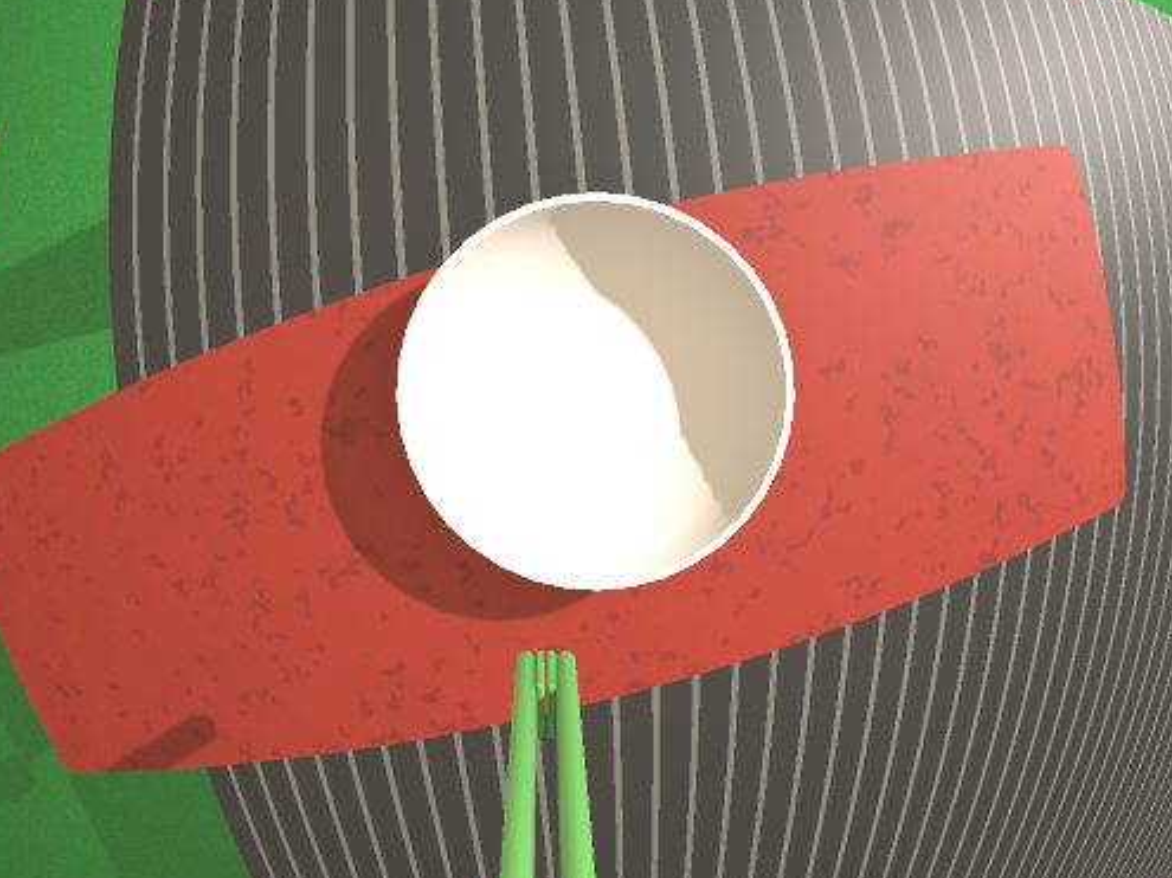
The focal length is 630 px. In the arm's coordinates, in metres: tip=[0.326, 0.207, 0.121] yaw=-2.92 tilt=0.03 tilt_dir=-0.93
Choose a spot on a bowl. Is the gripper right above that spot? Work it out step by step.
Bowl: pixel (595, 391)
Spot straight below the gripper: (548, 528)
Offset right in the picture ≈ 0.020 m
Offset up in the picture ≈ 0.054 m
Picture right, in the arm's axes = (cos(yaw), sin(yaw)) = (cos(-2.92), sin(-2.92)) = (-0.976, -0.220)
Picture up, in the arm's axes = (-sin(yaw), cos(yaw)) = (0.220, -0.976)
Move = offset right · picture right + offset up · picture up = 0.020 · (-0.976, -0.220) + 0.054 · (0.220, -0.976) = (-0.008, -0.057) m
Goal = tip + move = (0.326, 0.207) + (-0.008, -0.057) = (0.318, 0.150) m
Length of the move = √((-0.008)² + (-0.057)²) = 0.058 m
Lined up (within 0.02 m)? 0.058 ≥ 0.02, so no
